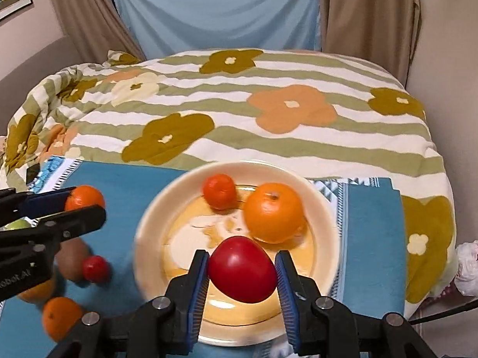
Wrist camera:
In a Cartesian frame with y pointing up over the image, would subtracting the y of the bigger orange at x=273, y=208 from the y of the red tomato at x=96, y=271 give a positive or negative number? negative
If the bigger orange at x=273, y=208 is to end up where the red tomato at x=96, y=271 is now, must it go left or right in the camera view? left
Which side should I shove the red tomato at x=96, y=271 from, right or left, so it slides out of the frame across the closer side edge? right
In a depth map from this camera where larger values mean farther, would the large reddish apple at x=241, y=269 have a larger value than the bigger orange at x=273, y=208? no
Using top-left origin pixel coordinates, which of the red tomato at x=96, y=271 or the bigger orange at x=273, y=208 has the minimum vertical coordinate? the bigger orange
